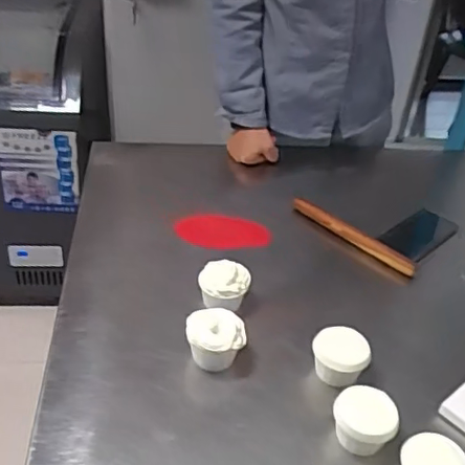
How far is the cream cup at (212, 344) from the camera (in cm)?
71.8
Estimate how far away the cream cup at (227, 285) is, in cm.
80.0
